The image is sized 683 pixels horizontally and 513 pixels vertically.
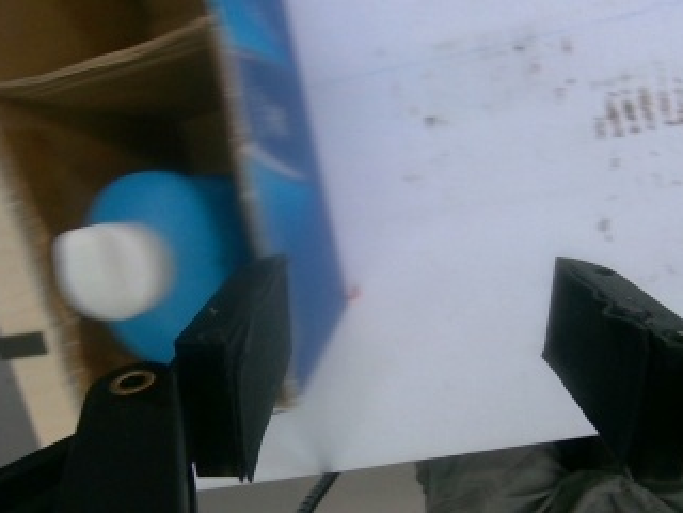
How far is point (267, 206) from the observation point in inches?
7.57

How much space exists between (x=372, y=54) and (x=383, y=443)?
29.4 centimetres

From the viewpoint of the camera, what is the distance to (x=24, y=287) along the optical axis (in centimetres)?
40.2

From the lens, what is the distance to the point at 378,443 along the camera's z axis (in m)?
0.371

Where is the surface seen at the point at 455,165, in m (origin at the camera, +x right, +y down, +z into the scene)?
(0.081, -0.064, 0.324)

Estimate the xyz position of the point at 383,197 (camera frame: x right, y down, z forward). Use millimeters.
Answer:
(31, -42, 334)

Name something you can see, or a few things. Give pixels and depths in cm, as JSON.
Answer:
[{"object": "box", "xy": [278, 150], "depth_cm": 22.7}, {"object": "blue bottle", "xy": [173, 219], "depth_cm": 17.9}, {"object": "white cap", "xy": [109, 268], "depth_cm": 15.6}]

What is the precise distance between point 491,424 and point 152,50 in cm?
33.4

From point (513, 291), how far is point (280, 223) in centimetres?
20.3

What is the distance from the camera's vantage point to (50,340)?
16.10 inches

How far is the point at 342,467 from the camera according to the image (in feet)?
1.245

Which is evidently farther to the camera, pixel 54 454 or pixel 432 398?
pixel 432 398

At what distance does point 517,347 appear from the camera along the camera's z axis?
343 millimetres

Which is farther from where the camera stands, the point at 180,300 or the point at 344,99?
the point at 344,99

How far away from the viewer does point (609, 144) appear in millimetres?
308

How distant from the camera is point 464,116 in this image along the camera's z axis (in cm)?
31.7

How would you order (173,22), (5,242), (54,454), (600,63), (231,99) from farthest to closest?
(5,242) > (173,22) > (600,63) > (231,99) > (54,454)

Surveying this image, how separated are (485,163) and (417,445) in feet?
0.741
